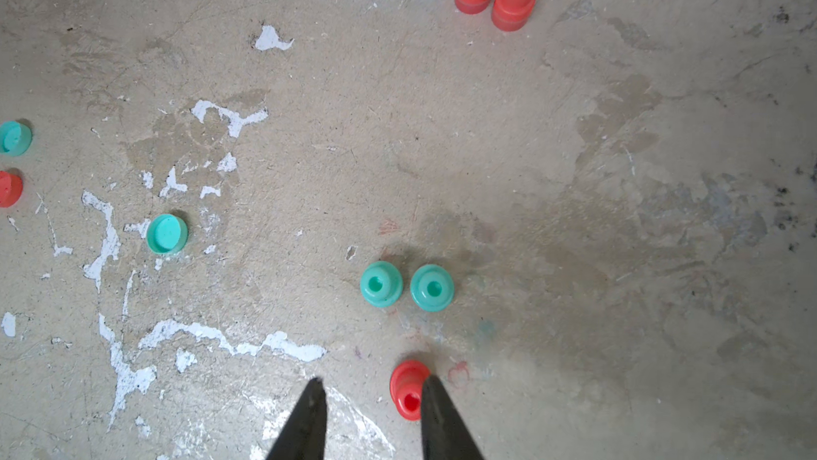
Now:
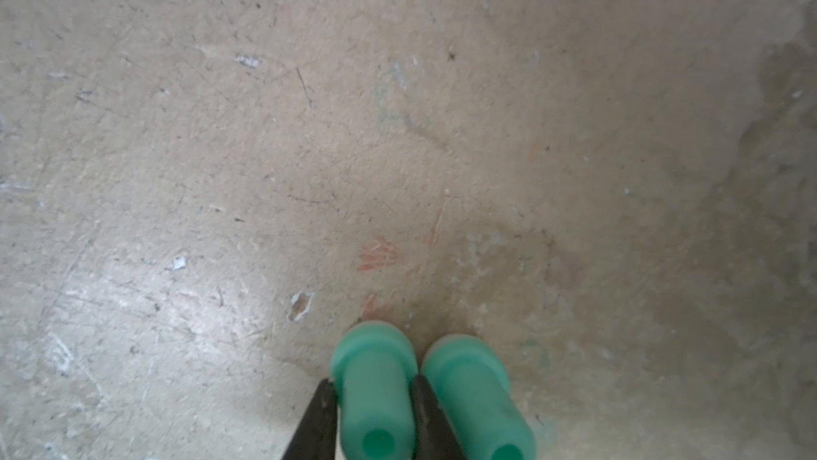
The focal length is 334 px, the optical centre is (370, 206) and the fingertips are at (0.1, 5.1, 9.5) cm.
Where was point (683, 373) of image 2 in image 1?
[573, 294]
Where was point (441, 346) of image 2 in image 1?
[419, 268]
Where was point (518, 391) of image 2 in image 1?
[468, 302]
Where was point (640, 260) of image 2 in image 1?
[530, 226]
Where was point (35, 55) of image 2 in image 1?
[254, 154]
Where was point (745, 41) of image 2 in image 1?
[566, 116]
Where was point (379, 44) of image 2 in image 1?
[384, 137]
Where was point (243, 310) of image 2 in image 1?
[325, 254]
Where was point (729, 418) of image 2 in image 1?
[615, 327]
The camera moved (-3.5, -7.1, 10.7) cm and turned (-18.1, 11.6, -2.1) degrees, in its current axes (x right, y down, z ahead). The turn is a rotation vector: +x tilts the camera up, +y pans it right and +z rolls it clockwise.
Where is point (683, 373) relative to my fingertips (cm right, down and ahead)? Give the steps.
Same point in image 1: (573, 294)
Lens distortion: small
Corrected for the turn = (573, 294) rotated by (18.1, -11.6, 2.1) degrees = (483, 189)
Shift in x = 483 - 683 = -200 px
Pixels from centre = 483 - 370 = 113 px
Depth = (focal length · move right - pixels from centre · move ahead) / shift = (334 · (-3.5) - 113 · 10.7) / (-200) = (-1169 - 1209.1) / (-200) = -2378.1 / (-200) = 11.9 cm
Right of the camera ≈ 11.2 cm
Down from the camera ≈ 5.6 cm
Offset = (right, down, depth) - fingertips = (11.2, 5.6, 11.9) - (0.1, 5.1, 9.5) = (11.1, 0.5, 2.4) cm
Would the fingertips close on that exact spot? no
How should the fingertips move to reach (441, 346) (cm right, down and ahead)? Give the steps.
Same point in image 1: (419, 268)
Lens distortion: small
Corrected for the turn = (419, 268) rotated by (18.1, -11.6, 2.1) degrees = (350, 162)
Shift in y = 162 - 346 = -184 px
Pixels from centre = 162 - 206 = -44 px
Depth = (focal length · move down - pixels from centre · move ahead) / shift = (334 · (-7.1) - (-44) · 10.7) / (-184) = (-2371.4 - (-470.8)) / (-184) = -1900.6 / (-184) = 10.3 cm
Right of the camera ≈ 2.2 cm
Down from the camera ≈ 4.0 cm
Offset = (right, down, depth) - fingertips = (2.2, 4.0, 10.3) - (0.1, 5.1, 9.5) = (2.1, -1.1, 0.8) cm
Would the fingertips close on that exact spot? maybe
